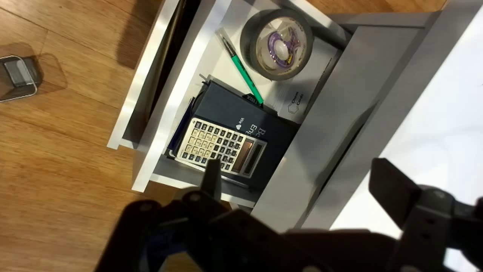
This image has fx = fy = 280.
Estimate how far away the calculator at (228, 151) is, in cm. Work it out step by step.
Real span ≈ 13.3 cm
Edge pixels: (183, 137), (258, 161)
Span in pixels = √((258 − 183)² + (161 − 137)²) = 79 px
Depth = focal length × real span ÷ span in pixels = 280 × 13.3 ÷ 79 = 47.1 cm
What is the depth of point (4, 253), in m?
0.936
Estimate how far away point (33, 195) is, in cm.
89.2
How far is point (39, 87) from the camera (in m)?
0.782
